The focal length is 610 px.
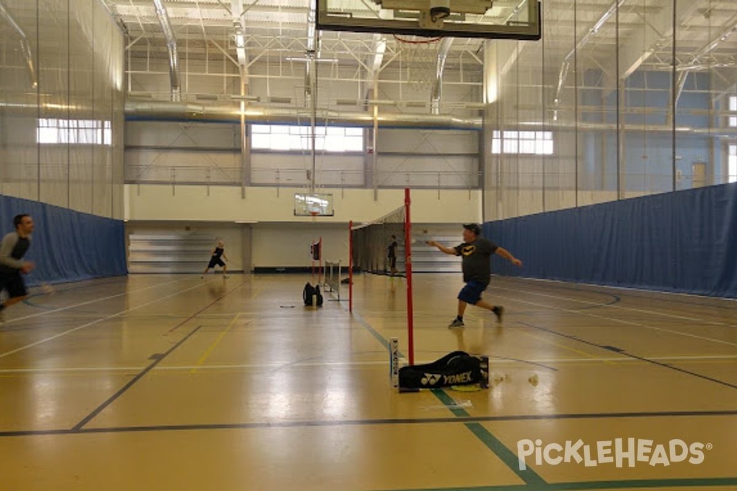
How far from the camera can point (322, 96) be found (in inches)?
1361

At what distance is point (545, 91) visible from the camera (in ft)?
82.6

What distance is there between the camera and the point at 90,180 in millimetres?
26641

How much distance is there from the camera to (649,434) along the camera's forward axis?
3.62m

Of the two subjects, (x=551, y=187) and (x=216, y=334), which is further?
(x=551, y=187)

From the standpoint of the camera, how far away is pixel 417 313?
11539mm

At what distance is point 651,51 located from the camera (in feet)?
60.0

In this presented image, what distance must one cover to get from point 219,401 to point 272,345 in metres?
2.81

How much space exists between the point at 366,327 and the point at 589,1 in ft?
59.0

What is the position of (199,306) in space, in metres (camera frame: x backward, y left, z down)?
(-12.91, 3.55, 1.29)

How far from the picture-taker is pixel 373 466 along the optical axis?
3121 mm

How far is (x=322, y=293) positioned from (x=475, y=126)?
1902cm

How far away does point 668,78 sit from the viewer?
57.5ft

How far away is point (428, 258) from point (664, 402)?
32508 mm

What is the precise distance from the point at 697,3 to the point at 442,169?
19.8 meters

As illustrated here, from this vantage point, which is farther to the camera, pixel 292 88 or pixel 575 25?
pixel 292 88

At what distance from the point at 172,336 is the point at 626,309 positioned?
872 cm

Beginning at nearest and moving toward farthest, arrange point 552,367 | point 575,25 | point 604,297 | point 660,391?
point 660,391 → point 552,367 → point 604,297 → point 575,25

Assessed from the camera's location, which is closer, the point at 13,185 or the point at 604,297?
the point at 604,297

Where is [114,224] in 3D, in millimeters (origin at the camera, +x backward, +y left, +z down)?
(-30406, 12582, -1050)

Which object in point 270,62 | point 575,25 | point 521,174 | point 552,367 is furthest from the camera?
point 270,62

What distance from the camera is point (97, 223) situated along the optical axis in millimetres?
27438

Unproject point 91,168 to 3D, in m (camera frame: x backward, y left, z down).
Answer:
(-26.64, 12.04, -3.35)
